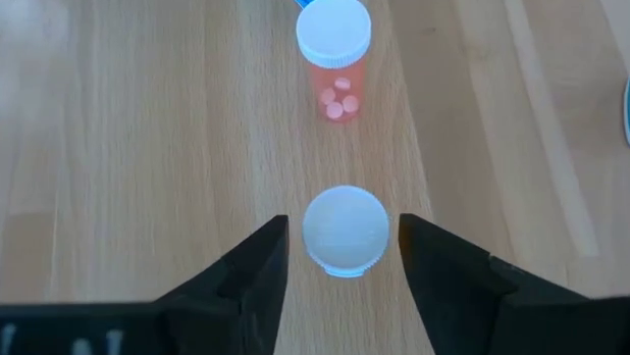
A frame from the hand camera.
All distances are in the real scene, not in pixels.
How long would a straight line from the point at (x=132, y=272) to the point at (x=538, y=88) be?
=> 0.266 m
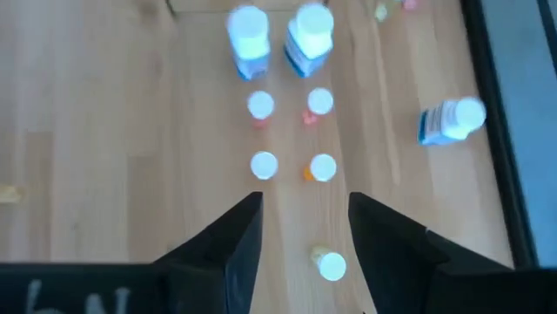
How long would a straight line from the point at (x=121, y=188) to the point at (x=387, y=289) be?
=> 0.377 m
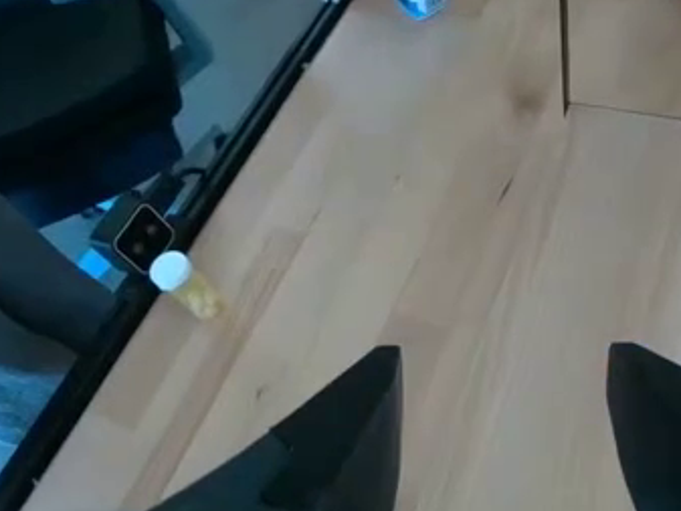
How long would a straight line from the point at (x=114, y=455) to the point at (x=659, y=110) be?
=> 0.481 m
